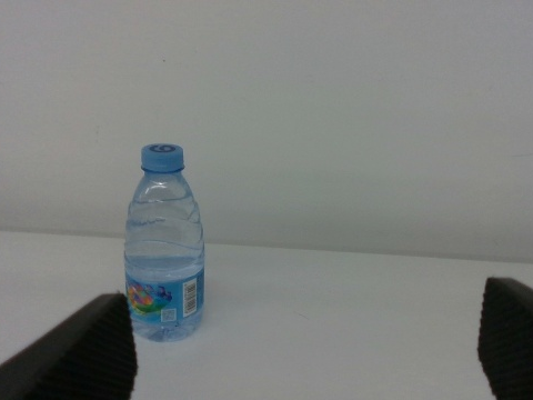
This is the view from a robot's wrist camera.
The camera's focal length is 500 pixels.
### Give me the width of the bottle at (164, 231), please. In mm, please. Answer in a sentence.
In reality, the bottle at (164, 231) is 66 millimetres wide.

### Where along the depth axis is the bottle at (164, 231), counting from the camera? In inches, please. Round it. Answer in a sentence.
From the lens, the bottle at (164, 231) is about 16 inches away.

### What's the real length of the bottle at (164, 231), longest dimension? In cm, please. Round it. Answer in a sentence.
The maximum extent of the bottle at (164, 231) is roughly 17 centimetres.

